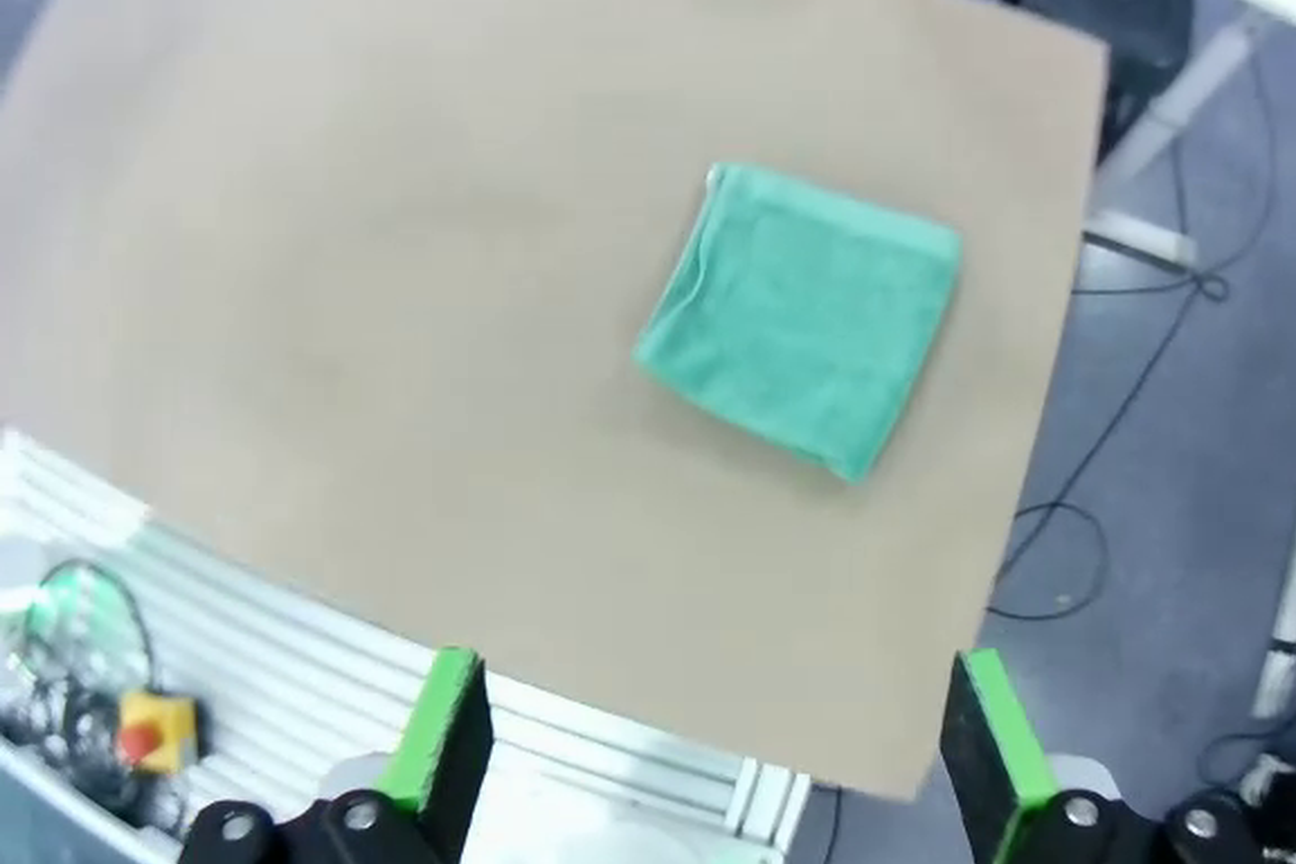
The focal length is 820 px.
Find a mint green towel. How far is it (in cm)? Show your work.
Pixel: (793, 325)
Opposite edges: (681, 259), (920, 363)
Span in the image = sqrt((920 - 681)^2 + (363 - 259)^2) = 261 px
True span: about 17.3 cm
Depth = focal length * true span / span in the image = 820 * 17.3 / 261 = 54.4 cm
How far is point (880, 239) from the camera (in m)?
0.522
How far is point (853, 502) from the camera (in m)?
0.539
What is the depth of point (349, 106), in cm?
59.9
